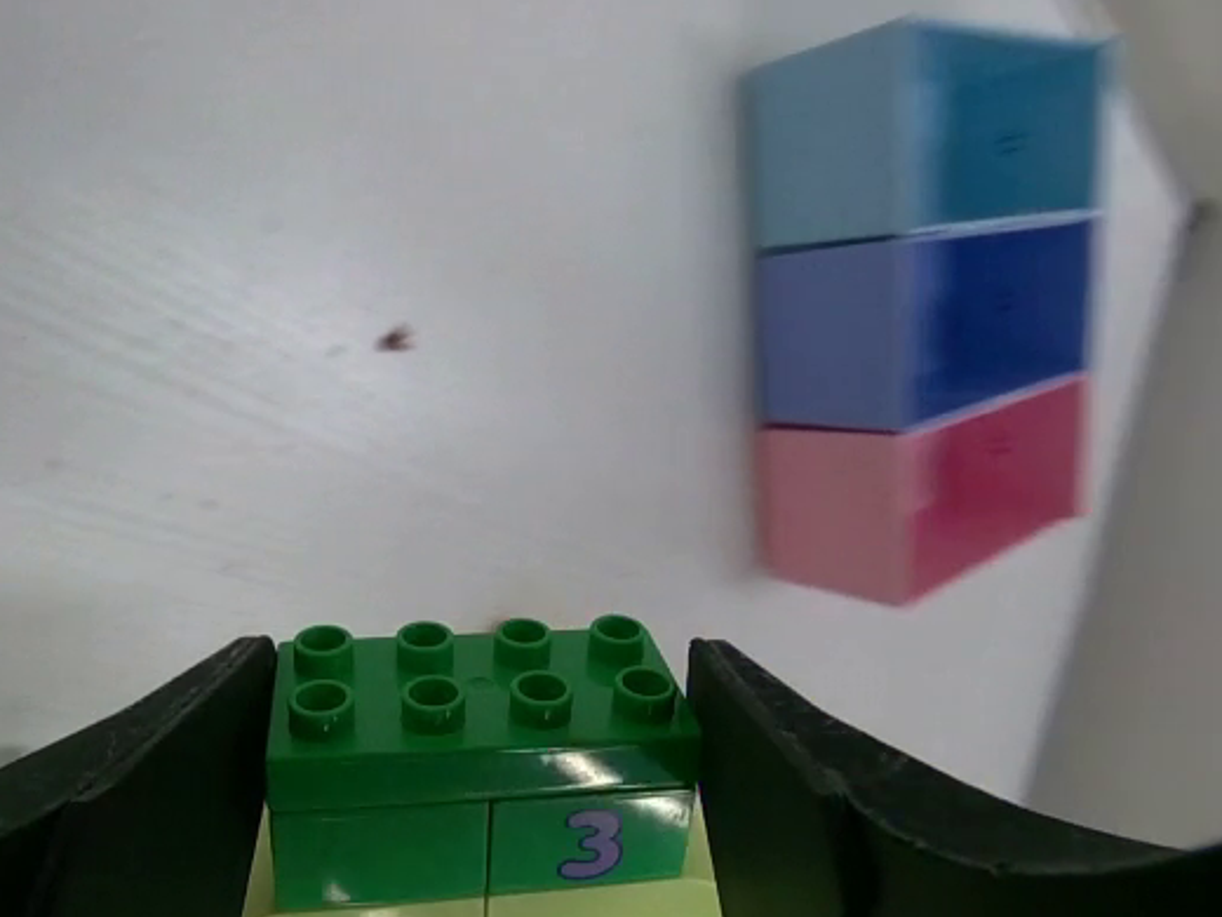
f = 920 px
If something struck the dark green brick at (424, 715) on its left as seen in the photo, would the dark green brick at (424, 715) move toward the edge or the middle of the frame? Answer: the middle
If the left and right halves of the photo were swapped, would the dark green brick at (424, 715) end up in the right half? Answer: yes
